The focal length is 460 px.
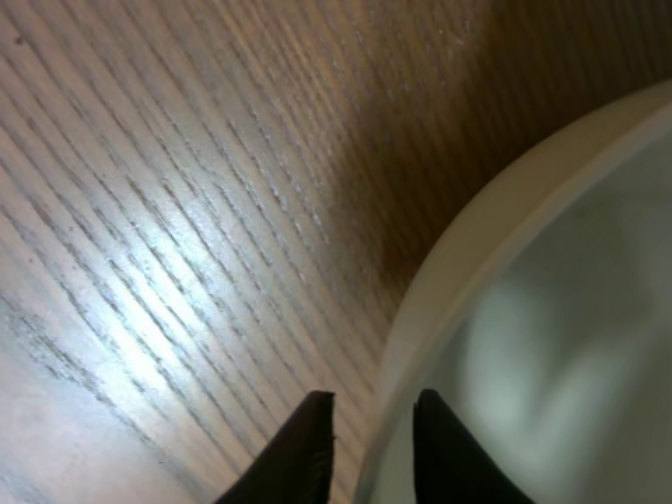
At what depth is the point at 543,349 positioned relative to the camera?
132 mm

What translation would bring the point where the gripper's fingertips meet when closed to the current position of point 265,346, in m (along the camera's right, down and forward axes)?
(-0.025, -0.007, 0.035)

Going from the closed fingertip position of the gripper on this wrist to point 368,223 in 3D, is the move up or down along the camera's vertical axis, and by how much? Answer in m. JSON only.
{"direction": "up", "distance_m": 0.041}

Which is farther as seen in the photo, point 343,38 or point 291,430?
point 343,38

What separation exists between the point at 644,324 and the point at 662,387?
0.026 m

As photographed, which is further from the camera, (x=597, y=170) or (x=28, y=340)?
(x=28, y=340)

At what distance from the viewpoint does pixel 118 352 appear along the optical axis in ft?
0.426

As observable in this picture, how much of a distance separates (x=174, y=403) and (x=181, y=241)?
5.0cm

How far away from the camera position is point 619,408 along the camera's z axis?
0.140m

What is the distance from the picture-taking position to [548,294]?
4.95 inches

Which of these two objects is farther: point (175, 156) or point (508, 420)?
point (508, 420)

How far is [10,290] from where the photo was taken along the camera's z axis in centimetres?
12.4

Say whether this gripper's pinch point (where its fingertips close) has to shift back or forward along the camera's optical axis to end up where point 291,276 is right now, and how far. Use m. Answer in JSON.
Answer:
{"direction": "forward", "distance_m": 0.029}

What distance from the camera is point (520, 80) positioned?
0.108 m

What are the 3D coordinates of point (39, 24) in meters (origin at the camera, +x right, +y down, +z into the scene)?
(-0.066, -0.051, 0.105)

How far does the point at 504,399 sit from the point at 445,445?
8.0cm

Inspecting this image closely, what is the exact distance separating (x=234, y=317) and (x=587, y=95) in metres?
0.109

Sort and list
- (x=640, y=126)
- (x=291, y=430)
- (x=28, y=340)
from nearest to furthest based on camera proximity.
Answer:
(x=291, y=430) < (x=640, y=126) < (x=28, y=340)

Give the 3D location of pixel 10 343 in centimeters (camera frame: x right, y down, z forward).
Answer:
(-8.9, 2.5, 12.9)

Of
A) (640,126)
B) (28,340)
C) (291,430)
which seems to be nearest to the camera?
(291,430)

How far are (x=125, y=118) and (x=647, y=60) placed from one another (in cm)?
12.8

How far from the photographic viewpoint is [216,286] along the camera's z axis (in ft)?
0.408

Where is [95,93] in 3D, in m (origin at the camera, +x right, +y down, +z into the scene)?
(-0.056, -0.037, 0.109)

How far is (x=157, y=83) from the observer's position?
10.9 centimetres

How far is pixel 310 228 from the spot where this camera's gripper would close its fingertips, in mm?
48

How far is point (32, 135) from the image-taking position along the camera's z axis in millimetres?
112
